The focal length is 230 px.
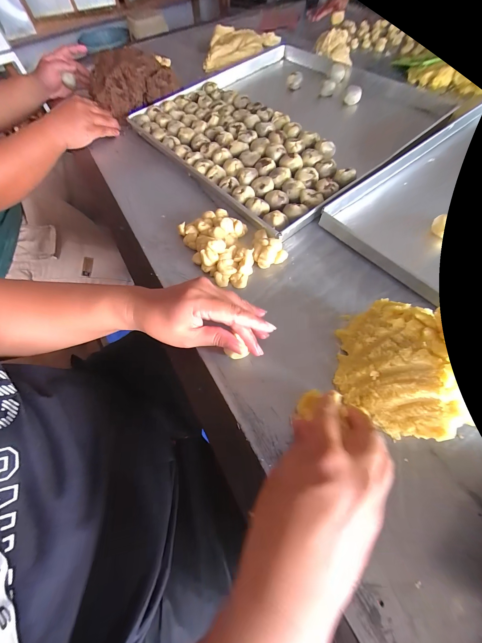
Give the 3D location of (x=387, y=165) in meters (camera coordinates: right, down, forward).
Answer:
(0.249, -0.265, 0.398)

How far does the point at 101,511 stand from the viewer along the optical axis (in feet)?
0.701

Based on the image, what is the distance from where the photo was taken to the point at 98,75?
0.555 m

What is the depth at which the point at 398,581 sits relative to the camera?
0.650 feet

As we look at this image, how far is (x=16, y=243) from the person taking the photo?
559mm

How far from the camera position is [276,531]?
0.157m

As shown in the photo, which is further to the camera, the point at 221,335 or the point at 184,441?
the point at 184,441

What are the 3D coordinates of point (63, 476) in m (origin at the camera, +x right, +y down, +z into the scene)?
(-0.149, 0.130, 0.197)

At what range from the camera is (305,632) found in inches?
5.36

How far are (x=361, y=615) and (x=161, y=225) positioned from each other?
0.523 meters

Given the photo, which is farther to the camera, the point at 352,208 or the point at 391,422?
the point at 352,208

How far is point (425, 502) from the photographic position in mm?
224

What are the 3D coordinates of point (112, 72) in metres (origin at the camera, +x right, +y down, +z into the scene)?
(-0.286, -0.554, 0.522)

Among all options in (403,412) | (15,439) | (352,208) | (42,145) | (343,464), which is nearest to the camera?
(343,464)

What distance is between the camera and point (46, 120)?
480 mm

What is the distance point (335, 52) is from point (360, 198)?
0.504m

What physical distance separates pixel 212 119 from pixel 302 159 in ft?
0.805

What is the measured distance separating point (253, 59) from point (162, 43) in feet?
1.492

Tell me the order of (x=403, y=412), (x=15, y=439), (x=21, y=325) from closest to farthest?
(x=15, y=439)
(x=403, y=412)
(x=21, y=325)

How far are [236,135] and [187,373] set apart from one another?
485 millimetres

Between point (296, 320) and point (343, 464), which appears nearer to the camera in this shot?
point (343, 464)

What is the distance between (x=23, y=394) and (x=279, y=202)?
41.9 centimetres

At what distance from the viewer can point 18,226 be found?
565 mm
